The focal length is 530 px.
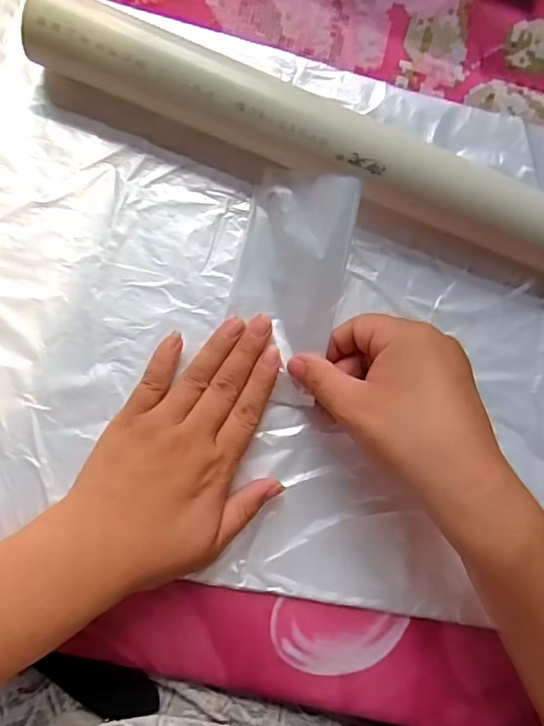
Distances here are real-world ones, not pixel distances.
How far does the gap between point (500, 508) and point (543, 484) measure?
0.381ft

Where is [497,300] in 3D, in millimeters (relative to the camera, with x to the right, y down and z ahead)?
(137, -38, 325)

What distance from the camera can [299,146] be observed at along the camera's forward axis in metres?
0.279

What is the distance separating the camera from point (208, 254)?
30.4cm

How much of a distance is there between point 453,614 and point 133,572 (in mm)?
187

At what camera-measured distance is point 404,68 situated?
1.070 ft

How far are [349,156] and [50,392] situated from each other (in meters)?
0.203

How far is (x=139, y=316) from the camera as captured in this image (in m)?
0.298

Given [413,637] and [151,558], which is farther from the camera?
[413,637]

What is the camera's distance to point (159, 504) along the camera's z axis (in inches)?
10.07

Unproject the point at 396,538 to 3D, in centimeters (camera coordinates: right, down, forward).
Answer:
(7.2, 10.2, 31.0)

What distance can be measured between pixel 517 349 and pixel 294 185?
166 mm

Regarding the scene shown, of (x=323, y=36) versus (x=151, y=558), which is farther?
(x=323, y=36)

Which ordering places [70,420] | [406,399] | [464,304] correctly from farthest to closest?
[464,304], [70,420], [406,399]

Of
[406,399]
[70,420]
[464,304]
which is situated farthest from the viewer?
[464,304]

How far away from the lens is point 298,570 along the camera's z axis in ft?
1.024

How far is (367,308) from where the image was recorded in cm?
31.4

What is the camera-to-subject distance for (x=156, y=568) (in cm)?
25.5

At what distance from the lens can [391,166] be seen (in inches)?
11.13

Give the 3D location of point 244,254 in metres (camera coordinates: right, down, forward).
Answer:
(-0.015, -0.061, 0.302)

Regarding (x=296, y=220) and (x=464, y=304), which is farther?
(x=464, y=304)

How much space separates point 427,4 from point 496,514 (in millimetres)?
295

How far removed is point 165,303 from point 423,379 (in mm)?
146
